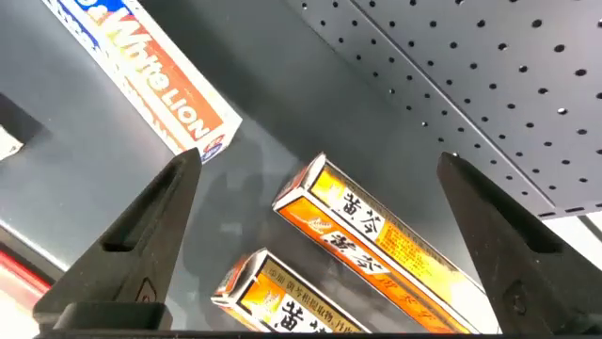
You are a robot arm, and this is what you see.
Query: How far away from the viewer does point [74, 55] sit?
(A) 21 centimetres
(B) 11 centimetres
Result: (A)
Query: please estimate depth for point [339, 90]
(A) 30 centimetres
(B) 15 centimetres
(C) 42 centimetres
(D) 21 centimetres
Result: (A)
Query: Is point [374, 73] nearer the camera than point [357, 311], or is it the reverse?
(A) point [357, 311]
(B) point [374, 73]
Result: (A)
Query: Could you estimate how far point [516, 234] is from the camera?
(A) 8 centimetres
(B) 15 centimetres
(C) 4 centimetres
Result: (A)
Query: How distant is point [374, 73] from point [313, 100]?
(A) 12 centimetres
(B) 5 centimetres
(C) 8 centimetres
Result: (C)
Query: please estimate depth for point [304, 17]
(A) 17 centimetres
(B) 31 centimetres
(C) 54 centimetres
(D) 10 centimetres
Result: (B)
